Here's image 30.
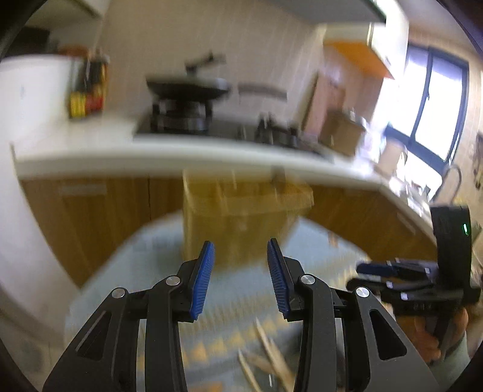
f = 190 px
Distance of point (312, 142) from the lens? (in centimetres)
91.0 cm
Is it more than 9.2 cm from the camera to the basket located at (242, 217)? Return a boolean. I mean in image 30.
true
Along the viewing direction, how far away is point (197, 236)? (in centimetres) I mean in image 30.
22.5 cm
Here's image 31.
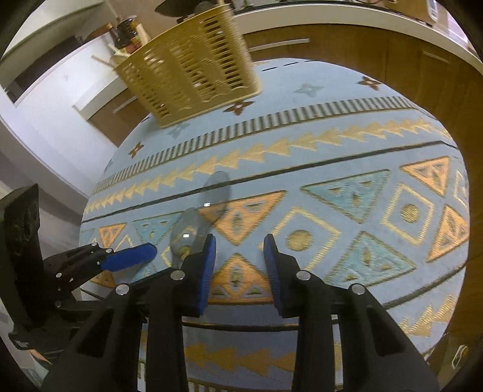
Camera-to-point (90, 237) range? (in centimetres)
22.9 cm
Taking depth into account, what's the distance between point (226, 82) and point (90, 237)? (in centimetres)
31.9 cm
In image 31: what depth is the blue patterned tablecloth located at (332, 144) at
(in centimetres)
15.6 cm
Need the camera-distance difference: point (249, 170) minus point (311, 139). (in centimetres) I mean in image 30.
-55.0 cm
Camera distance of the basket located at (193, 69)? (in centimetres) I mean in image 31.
19.6 cm
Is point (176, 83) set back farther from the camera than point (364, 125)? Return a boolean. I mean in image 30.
false
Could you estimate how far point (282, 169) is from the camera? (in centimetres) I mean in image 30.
48.9 cm
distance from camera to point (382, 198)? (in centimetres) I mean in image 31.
11.4 cm
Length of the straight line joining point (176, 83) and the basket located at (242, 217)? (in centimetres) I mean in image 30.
44.5 cm
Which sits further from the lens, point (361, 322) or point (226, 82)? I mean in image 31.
point (226, 82)
